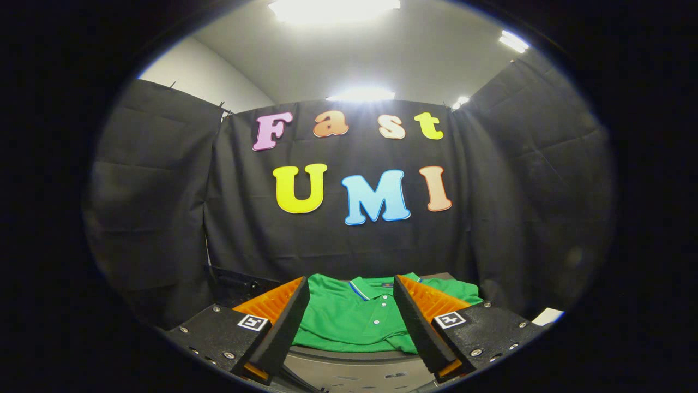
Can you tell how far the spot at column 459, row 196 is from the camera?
0.92 m

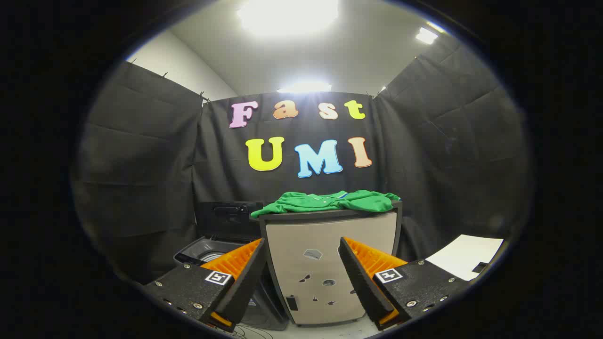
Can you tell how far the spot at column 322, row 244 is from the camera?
0.36 m

